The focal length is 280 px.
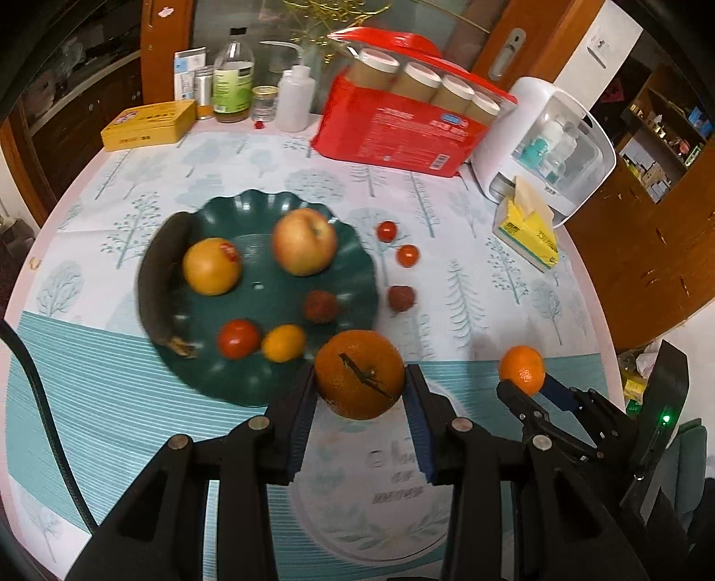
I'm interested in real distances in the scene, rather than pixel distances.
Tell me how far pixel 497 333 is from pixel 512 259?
6.57 inches

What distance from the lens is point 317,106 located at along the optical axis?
46.0cm

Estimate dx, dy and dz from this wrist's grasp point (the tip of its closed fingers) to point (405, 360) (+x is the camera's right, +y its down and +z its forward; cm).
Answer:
(5.2, 2.5, 14.7)

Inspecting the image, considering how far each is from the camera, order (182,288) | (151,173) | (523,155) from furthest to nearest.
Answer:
(523,155) → (151,173) → (182,288)

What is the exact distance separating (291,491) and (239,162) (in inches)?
16.64

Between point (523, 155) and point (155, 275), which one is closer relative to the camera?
point (155, 275)

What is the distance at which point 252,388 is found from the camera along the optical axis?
207 millimetres

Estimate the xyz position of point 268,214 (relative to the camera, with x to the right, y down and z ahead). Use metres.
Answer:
(-0.101, -0.103, 0.297)

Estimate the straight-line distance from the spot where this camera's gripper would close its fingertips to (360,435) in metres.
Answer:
0.131

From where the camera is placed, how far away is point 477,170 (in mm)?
492

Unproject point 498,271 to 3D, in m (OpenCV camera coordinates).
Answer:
(0.223, -0.049, 0.389)

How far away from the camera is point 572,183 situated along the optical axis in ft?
1.315

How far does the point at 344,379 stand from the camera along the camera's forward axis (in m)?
0.101

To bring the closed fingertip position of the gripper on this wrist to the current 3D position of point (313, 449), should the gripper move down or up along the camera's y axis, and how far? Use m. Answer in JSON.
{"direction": "down", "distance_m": 0.092}

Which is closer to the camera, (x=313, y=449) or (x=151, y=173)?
(x=313, y=449)

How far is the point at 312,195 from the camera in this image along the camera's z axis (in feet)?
1.152

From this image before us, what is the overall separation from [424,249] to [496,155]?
0.898 ft

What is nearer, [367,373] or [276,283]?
[367,373]

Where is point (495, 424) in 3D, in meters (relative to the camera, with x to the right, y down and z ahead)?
(0.164, 0.142, 0.269)

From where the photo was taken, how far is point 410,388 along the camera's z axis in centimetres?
10.2

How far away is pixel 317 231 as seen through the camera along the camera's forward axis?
0.256m

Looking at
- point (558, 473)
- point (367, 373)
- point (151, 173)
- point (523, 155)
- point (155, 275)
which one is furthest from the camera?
point (523, 155)

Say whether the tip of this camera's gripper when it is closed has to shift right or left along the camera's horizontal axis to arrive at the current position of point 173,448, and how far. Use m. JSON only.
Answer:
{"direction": "left", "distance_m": 0.054}

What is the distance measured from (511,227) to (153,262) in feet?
1.651

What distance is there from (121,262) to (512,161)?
2.015ft

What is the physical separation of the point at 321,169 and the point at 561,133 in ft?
1.679

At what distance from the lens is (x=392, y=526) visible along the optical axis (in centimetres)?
19.3
